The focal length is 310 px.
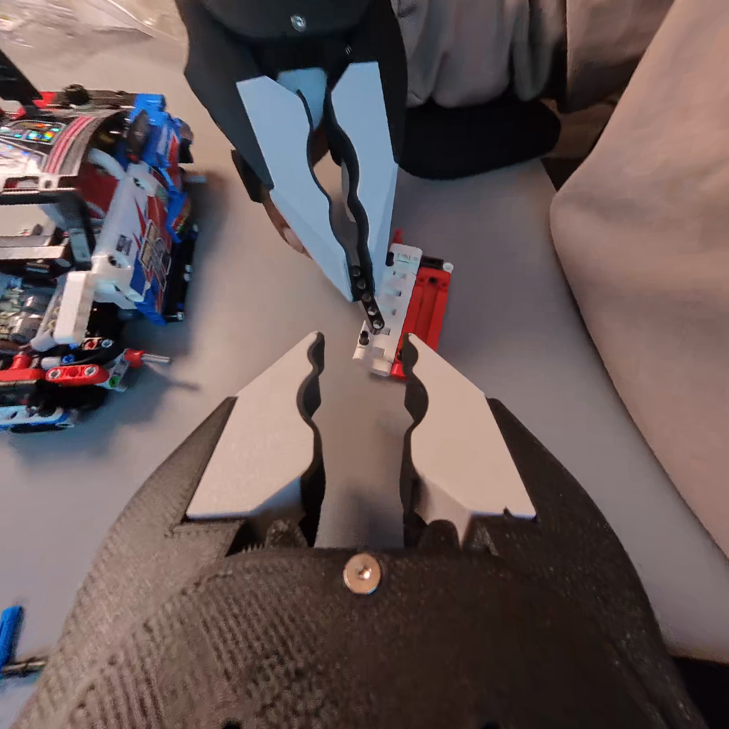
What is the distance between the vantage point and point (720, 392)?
146 millimetres

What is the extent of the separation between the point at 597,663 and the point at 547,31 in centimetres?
37.8

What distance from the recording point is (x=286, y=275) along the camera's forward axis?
0.221 m

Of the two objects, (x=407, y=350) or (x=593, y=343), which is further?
(x=593, y=343)

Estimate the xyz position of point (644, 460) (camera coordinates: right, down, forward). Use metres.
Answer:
(0.162, 0.055, 0.177)

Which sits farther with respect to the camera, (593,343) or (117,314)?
(593,343)

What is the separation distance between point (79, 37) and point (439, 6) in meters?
0.378

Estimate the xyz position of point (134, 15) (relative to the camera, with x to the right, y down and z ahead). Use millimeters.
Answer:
(-230, -350, 307)

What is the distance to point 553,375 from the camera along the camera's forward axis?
0.198 meters

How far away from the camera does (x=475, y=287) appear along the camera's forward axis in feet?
0.744

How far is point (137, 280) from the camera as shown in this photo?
170 mm

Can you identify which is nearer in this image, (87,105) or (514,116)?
(87,105)

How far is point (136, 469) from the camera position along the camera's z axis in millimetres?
158

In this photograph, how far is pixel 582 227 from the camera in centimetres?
21.7

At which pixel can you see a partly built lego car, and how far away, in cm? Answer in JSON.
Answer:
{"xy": [98, 252], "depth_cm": 15.8}

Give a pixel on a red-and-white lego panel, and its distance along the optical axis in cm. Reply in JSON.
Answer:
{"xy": [410, 311], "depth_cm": 20.2}

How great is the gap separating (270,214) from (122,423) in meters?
0.143

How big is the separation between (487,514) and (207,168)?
329 millimetres

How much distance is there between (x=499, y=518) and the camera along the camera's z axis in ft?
0.205
